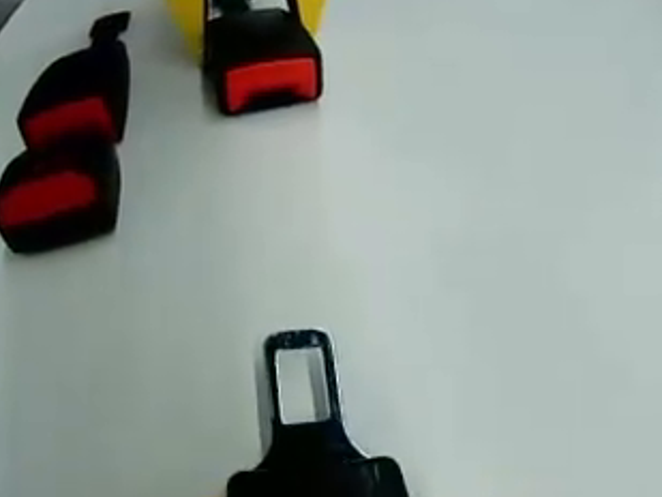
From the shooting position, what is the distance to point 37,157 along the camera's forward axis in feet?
0.525

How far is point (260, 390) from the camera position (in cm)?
14.4

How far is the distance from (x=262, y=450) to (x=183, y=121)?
0.552ft

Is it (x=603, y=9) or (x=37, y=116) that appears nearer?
(x=37, y=116)

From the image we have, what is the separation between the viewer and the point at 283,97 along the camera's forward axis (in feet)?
0.718

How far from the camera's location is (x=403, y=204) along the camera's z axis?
19.5cm

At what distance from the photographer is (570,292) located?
0.176 metres

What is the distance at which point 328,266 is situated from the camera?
17.4 cm

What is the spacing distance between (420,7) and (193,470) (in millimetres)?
340

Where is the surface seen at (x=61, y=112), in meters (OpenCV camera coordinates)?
(-0.119, -0.067, 0.175)

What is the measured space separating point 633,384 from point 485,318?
0.240 feet

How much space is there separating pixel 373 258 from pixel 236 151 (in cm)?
8.5

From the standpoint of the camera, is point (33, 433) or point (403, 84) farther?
point (403, 84)

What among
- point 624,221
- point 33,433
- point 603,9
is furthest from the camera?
point 603,9

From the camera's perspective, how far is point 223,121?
0.222 meters

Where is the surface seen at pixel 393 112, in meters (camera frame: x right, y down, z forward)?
(0.033, -0.073, 0.234)

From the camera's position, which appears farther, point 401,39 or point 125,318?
point 401,39

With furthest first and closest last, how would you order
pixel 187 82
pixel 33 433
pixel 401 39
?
pixel 401 39 → pixel 187 82 → pixel 33 433

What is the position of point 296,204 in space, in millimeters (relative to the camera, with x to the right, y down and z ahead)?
(-14, -19, 191)

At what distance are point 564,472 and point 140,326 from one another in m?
0.163

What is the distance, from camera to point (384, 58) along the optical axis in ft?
0.878

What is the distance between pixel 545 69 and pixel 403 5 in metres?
0.115

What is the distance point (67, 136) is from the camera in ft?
0.582
